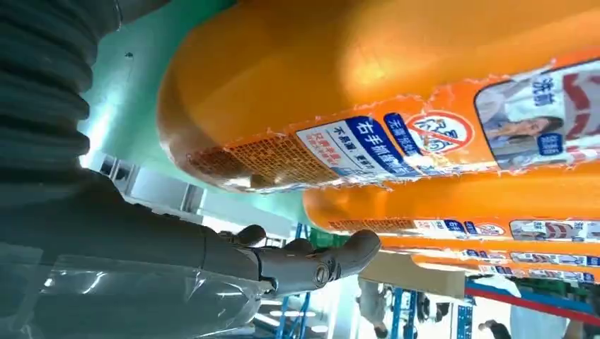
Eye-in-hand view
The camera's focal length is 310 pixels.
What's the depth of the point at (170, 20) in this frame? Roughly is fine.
about 6in
